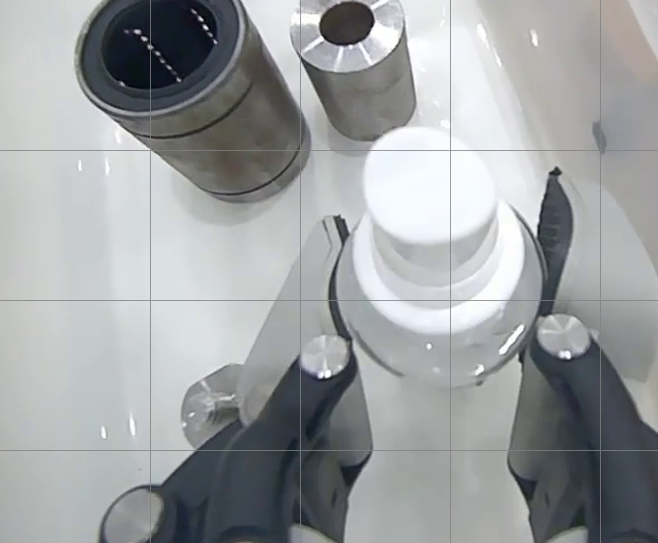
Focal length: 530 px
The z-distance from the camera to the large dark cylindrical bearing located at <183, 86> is 159 millimetres.
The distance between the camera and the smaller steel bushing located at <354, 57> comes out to 169 millimetres.
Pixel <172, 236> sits 229 millimetres from the camera.
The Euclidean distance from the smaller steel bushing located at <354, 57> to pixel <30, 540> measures 193 millimetres.
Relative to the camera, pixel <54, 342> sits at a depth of 228 millimetres.
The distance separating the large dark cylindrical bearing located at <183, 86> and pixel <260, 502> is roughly 123 millimetres.
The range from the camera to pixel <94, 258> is 233 millimetres.
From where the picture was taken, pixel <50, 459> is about 217 millimetres away.
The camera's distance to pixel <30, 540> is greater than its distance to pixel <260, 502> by 134 millimetres.
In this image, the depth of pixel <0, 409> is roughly 218 millimetres.
